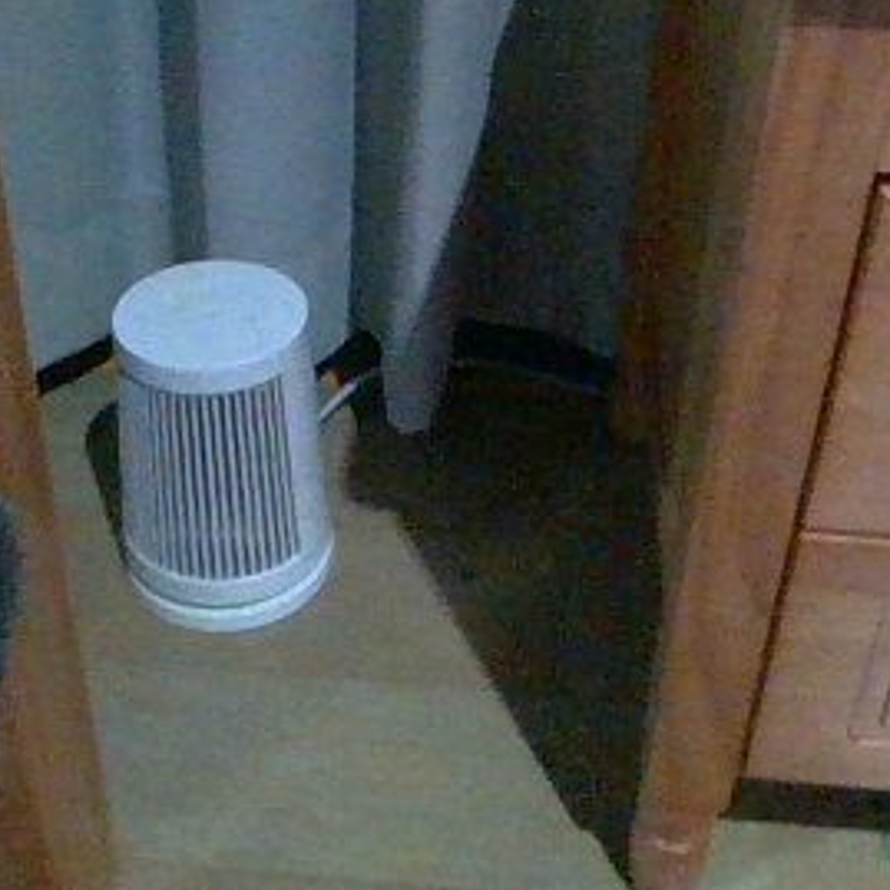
Estimate the physical length of the small white ribbed bin from the picture.
Answer:
Roughly 219 mm.
Compared to 50 mm, is the small white ribbed bin wider? (Y/N)
Answer:
Y.
Give me the range from the camera to the small white ribbed bin.
Answer:
Roughly 728 mm.
